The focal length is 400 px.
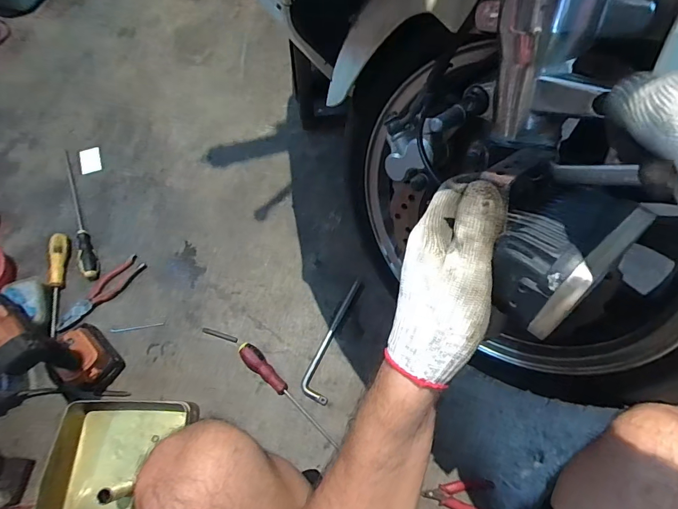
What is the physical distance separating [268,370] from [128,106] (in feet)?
2.502

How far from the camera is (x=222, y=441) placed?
342mm

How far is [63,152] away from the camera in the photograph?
969mm

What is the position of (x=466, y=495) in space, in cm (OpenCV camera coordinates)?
(22.6, 42.9, 70.5)

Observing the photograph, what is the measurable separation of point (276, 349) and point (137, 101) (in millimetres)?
742

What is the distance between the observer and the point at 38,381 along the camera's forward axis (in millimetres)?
753

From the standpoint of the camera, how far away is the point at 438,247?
0.256 meters

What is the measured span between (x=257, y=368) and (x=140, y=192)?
1.628 ft

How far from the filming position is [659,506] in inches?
12.83

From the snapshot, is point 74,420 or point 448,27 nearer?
point 448,27

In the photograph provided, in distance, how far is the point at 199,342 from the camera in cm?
79.2

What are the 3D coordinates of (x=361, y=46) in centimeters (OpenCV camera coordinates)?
(2.3, -21.7, 41.4)

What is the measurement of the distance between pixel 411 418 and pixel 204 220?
743mm

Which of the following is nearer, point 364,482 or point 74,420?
point 364,482

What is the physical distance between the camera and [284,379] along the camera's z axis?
77.1 cm

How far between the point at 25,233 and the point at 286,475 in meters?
0.862

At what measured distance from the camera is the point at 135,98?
1.024 meters

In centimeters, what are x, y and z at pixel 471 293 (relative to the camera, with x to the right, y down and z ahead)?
(7.8, 2.3, 23.3)

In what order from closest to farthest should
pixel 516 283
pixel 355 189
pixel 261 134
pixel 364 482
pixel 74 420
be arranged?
pixel 516 283, pixel 364 482, pixel 355 189, pixel 74 420, pixel 261 134

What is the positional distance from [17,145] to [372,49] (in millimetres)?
949

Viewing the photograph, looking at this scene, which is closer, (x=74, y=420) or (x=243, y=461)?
(x=243, y=461)

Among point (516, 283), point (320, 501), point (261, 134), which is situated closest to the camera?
point (516, 283)

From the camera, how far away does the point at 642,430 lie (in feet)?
1.145
